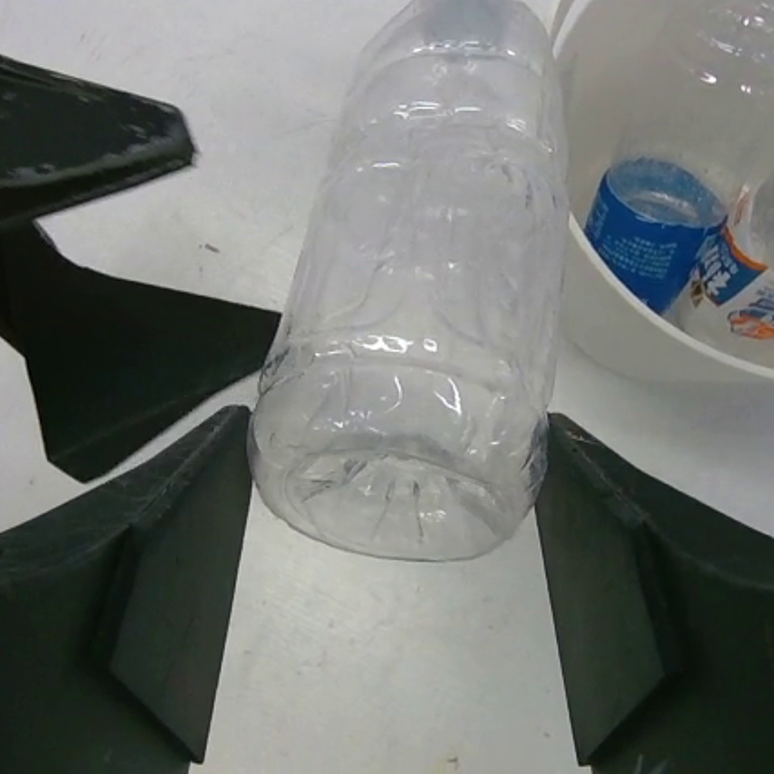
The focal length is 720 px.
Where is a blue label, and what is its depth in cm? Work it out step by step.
Location: (649, 252)
Endpoints: (597, 200), (696, 256)
Apparent size = sqrt((696 - 597)^2 + (256 - 200)^2) = 114 px
Actual size: about 5.8 cm
Distance from the camera = focal length * actual size / apparent size = 720 * 5.8 / 114 = 36.6 cm
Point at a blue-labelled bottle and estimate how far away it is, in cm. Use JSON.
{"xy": [722, 75], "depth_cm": 32.5}
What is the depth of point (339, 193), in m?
0.161
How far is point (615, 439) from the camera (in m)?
0.457
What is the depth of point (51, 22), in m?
0.550
